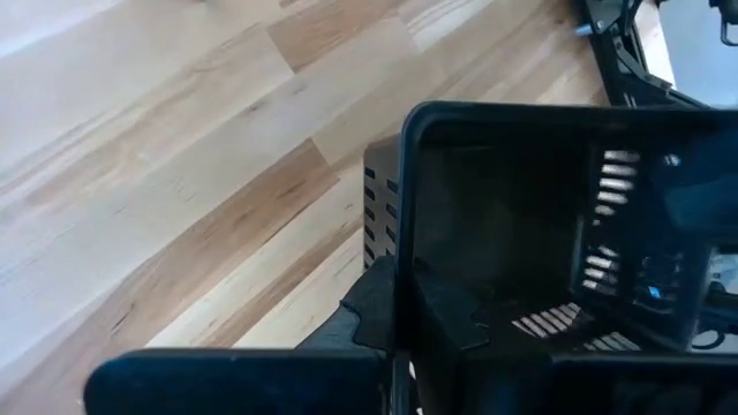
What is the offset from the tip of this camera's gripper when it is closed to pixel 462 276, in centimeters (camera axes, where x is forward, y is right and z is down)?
(9.5, 4.0, 1.6)

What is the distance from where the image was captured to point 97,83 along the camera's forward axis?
227mm

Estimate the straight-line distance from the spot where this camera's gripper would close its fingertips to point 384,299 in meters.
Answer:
0.033

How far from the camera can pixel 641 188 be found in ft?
0.641

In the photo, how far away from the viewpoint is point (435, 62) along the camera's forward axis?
1.169 feet

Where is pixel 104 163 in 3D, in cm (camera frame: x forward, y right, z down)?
(23.2, -16.8, -3.0)

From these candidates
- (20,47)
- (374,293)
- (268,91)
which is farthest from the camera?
(268,91)

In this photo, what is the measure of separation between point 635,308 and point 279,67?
27.8 cm

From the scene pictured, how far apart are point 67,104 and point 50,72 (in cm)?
1.9

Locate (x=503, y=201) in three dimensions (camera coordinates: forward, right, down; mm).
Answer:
(206, 73, -6)

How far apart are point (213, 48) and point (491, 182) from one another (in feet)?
0.683

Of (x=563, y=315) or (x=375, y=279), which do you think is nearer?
(x=375, y=279)

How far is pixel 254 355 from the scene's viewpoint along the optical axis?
3.5cm

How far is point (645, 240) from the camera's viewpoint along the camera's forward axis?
0.194 metres

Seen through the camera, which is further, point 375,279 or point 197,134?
point 197,134

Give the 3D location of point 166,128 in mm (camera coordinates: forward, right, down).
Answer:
(248, -137, -55)

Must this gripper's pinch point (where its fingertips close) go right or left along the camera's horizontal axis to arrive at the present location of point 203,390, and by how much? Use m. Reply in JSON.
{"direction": "left", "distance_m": 0.026}

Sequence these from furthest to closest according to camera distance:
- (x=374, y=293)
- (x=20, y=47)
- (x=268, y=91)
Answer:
(x=268, y=91) > (x=20, y=47) > (x=374, y=293)

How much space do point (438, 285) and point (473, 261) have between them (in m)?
0.127

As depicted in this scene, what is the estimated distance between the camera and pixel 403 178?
94 mm

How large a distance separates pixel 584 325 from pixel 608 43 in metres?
0.419

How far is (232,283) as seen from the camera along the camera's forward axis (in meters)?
0.277

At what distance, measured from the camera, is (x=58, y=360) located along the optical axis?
22.9 cm

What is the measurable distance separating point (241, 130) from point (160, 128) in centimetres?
5.2

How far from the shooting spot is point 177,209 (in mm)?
255

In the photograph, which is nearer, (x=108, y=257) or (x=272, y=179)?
(x=108, y=257)

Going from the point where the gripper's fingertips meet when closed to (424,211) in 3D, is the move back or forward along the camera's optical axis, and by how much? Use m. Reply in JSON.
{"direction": "forward", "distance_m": 0.081}
